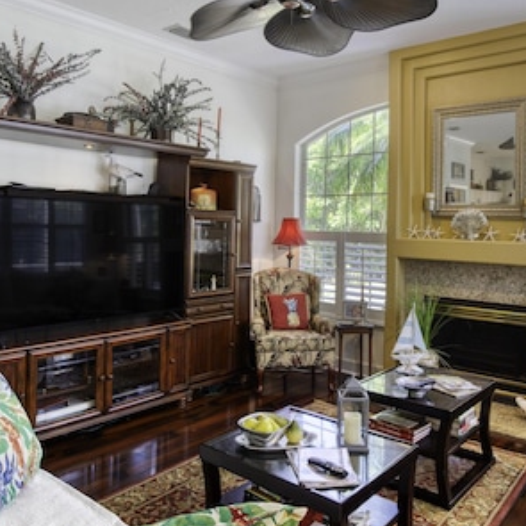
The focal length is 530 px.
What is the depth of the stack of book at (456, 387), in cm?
295.4
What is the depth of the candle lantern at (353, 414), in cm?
228.5
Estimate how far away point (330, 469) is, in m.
1.992
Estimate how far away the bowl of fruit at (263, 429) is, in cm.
218.6
